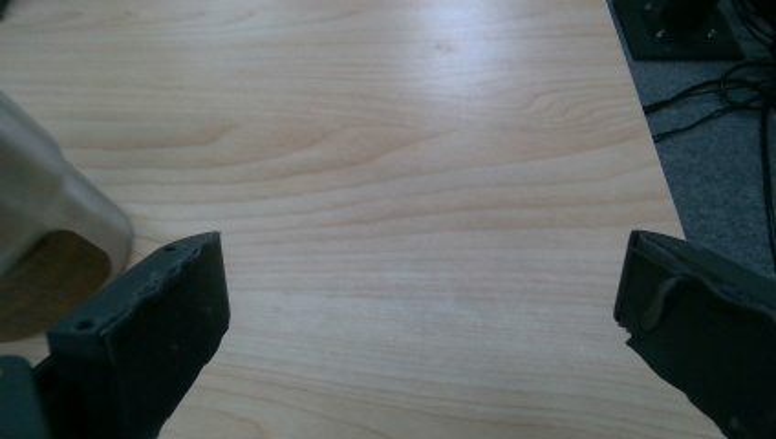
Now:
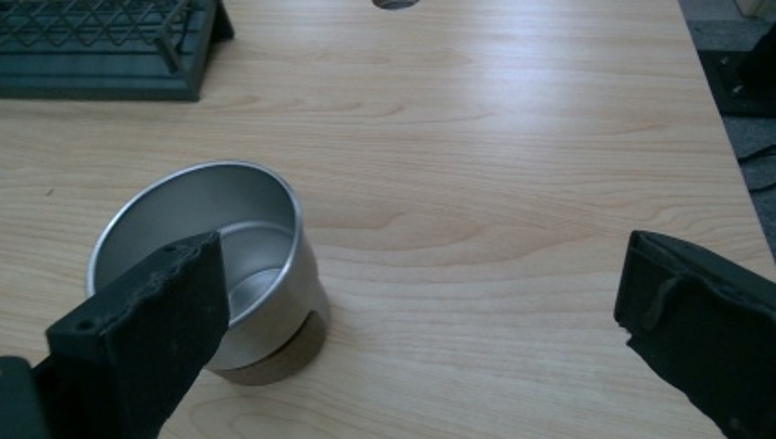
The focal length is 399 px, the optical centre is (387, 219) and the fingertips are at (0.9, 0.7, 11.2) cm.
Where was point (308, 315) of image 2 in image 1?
[52, 233]
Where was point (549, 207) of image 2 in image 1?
[411, 103]
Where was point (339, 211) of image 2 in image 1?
[160, 129]
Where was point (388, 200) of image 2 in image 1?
[222, 112]
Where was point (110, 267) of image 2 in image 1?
out of view
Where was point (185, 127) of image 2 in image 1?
out of view
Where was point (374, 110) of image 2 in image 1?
[219, 18]
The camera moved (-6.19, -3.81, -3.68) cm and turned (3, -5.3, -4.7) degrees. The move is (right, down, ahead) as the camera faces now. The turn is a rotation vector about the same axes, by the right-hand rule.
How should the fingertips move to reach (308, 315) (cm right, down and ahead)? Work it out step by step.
Match in image 1: (52, 233)
Lens distortion: small
Without the rotation = (52, 233) rotated by (-3, 5.3, 4.7) degrees = (109, 228)
Disparity in x = 109 − 308 = -199 px
Pixels from centre = 109 − 387 = -278 px
Depth = (focal length × move right − pixels from centre × move ahead) ÷ disparity = (399 × (-6.19) − (-278) × (-3.68)) ÷ (-199) = (-2469.81 − 1023.04) ÷ (-199) = -3492.85 ÷ (-199) = 17.6 cm
Right of the camera = (x − centre x) × depth ÷ focal length = (308 − 387) × 17.6 ÷ 399 = -3.5 cm
Down from the camera = (y − centre y) × depth ÷ focal length = (315 − 219) × 17.6 ÷ 399 = 4.2 cm
From the fingertips = (right, down, depth) − fingertips = (-3.5, 4.2, 17.6) − (0.9, 0.7, 11.2) = (-4.4, 3.5, 6.4) cm
Between the fingers? no
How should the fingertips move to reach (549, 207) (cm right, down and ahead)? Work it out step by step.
Match in image 1: (411, 103)
Lens distortion: small
Without the rotation = (411, 103) rotated by (-3, 5.3, 4.7) degrees = (456, 128)
Disparity in x = 456 − 549 = -93 px
Pixels from centre = 456 − 387 = 69 px
Depth = (focal length × move right − pixels from centre × move ahead) ÷ disparity = (399 × (-6.19) − 69 × (-3.68)) ÷ (-93) = (-2469.81 − (-253.92)) ÷ (-93) = -2215.89 ÷ (-93) = 23.8 cm
Right of the camera = (x − centre x) × depth ÷ focal length = (549 − 387) × 23.8 ÷ 399 = 9.7 cm
Down from the camera = (y − centre y) × depth ÷ focal length = (207 − 219) × 23.8 ÷ 399 = -0.7 cm
From the fingertips = (right, down, depth) − fingertips = (9.7, -0.7, 23.8) − (0.9, 0.7, 11.2) = (8.8, -1.4, 12.6) cm
Between the fingers? no
